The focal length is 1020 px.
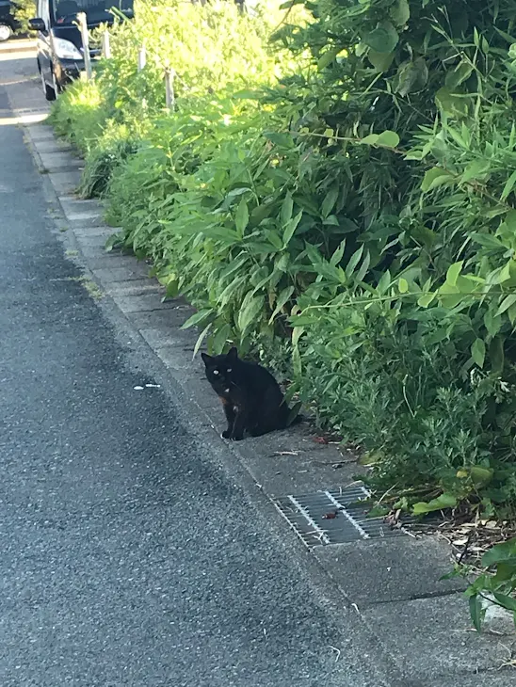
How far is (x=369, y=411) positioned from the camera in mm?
4184

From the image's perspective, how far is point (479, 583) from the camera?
10.4ft

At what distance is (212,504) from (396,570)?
1015 millimetres

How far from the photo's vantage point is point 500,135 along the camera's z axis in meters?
3.88

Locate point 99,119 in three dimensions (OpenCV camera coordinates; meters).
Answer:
(-2.02, -2.87, 12.97)

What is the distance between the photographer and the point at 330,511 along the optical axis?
14.2ft

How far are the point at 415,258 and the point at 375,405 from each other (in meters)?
0.97

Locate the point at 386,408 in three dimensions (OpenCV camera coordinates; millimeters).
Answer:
(532, 271, 4207)

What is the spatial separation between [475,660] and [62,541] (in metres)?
1.80

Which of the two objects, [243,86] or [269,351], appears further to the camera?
[243,86]

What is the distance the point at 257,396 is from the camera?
5.13m

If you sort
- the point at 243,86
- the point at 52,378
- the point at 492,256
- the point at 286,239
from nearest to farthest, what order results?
the point at 492,256 → the point at 286,239 → the point at 52,378 → the point at 243,86

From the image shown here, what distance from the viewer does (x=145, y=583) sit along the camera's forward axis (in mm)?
3820

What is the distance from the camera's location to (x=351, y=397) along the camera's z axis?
4301 millimetres

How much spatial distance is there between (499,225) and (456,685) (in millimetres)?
1741

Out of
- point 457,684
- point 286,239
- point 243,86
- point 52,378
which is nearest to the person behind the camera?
point 457,684

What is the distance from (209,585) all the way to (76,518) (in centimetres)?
87

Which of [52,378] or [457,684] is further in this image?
[52,378]

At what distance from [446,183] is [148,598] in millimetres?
1910

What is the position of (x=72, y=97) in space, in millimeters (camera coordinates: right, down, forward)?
(-2883, -3818, 15758)

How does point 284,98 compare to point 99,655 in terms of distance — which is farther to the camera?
point 284,98

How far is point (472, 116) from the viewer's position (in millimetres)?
4449

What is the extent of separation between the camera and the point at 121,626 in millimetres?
3531
